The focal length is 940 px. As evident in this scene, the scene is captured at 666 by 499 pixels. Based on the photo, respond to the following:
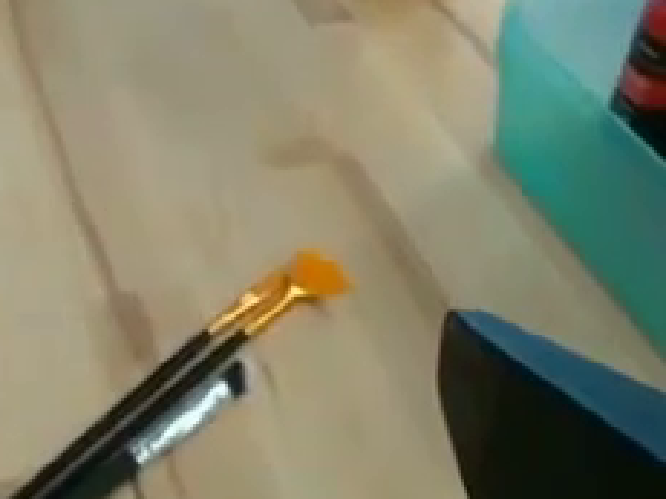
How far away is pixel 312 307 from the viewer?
350mm

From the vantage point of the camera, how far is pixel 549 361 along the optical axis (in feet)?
0.320

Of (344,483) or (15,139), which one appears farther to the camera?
(15,139)

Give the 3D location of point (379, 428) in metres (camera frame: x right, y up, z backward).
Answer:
(0.013, -0.058, -0.319)

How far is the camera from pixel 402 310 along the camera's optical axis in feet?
1.162

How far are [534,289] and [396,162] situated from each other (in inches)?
3.21

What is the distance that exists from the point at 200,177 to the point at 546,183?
0.450 feet

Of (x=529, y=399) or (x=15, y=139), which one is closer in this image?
(x=529, y=399)

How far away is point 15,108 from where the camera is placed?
16.32 inches

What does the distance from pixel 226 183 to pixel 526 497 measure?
1.007 feet

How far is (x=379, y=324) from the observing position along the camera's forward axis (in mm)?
349

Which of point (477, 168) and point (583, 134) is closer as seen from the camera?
point (583, 134)

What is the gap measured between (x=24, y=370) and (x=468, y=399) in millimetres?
243

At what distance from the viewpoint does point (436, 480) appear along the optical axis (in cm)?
30.8

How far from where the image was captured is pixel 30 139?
39.9 centimetres

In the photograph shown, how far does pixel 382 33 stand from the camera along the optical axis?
47.8 cm

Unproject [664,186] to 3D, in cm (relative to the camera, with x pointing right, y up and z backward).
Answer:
(10.2, 2.1, -32.1)

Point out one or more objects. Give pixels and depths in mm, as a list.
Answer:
- orange-tipped paintbrush (154, 411): 309 mm
